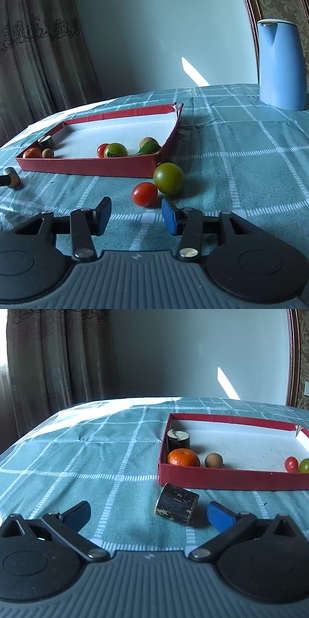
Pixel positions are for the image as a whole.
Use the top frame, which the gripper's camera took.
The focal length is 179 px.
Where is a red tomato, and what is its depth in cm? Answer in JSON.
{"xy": [144, 193], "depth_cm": 17.6}
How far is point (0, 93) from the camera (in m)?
0.771
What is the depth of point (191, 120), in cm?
34.5
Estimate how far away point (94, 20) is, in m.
1.062
